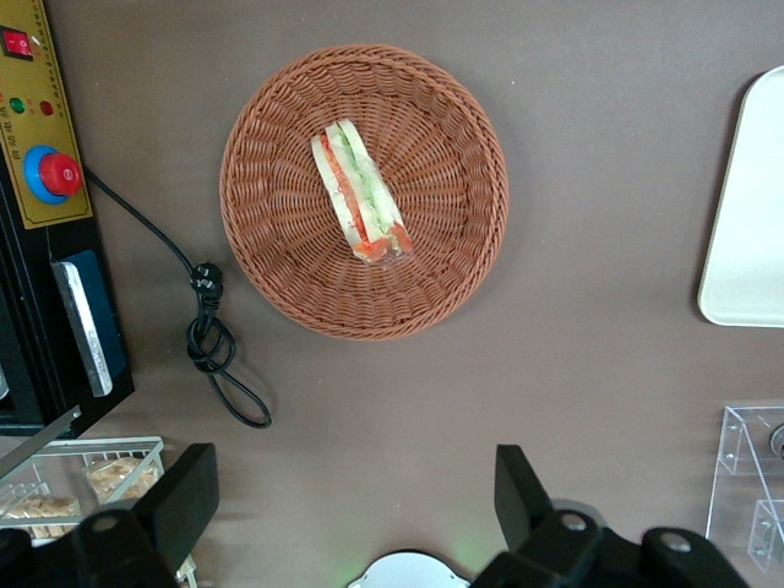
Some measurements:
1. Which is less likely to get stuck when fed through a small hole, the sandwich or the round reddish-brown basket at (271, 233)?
The sandwich.
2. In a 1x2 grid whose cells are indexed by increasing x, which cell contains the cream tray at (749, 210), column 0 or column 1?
Column 1.
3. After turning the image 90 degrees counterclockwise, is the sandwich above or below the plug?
Above.
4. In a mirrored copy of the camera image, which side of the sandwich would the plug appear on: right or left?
Right.
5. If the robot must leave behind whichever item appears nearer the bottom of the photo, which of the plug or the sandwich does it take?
The sandwich.
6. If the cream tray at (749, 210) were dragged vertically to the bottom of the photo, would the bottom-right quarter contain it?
Yes.
